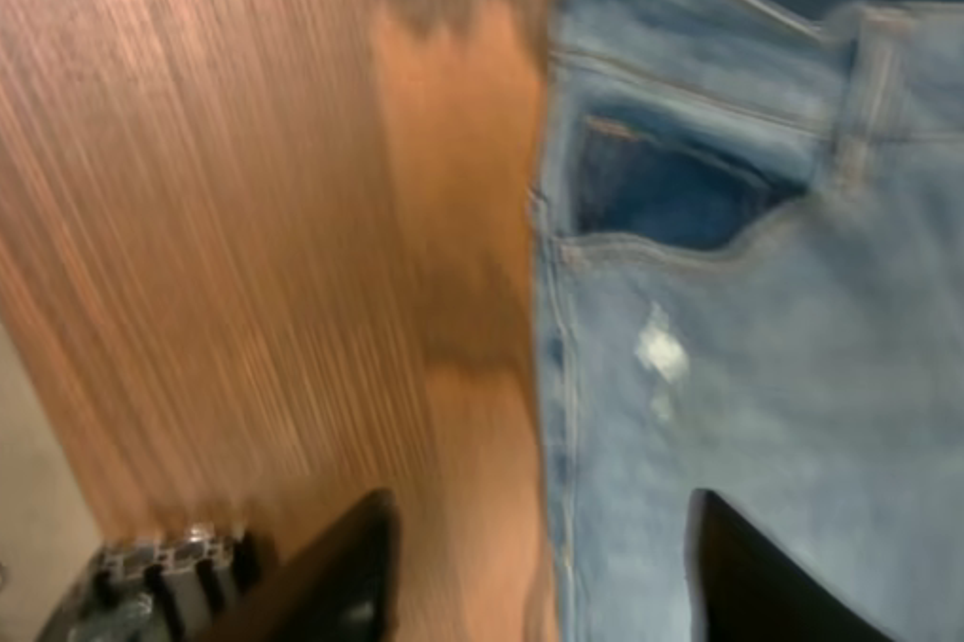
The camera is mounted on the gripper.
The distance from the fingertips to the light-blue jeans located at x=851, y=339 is 0.19m.
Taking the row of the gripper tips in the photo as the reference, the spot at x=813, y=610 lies below it.
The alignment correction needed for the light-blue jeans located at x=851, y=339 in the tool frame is 0.12m right and 0.05m down.
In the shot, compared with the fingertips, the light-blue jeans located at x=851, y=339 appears higher.
